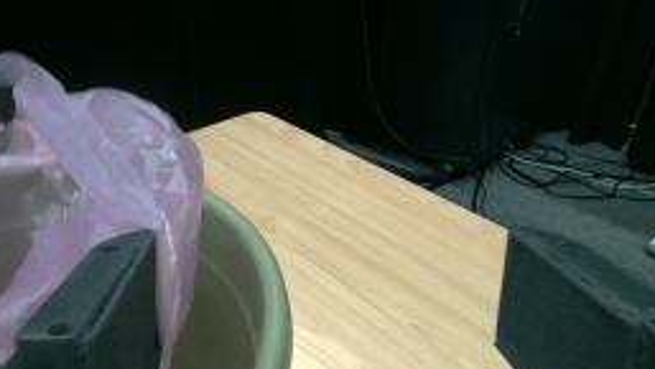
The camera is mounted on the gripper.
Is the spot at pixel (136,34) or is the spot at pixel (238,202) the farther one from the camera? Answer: the spot at pixel (136,34)
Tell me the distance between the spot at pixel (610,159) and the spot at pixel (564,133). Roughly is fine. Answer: Close to 0.2 meters.
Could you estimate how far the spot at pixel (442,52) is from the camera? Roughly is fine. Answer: I'd say 1.7 meters.
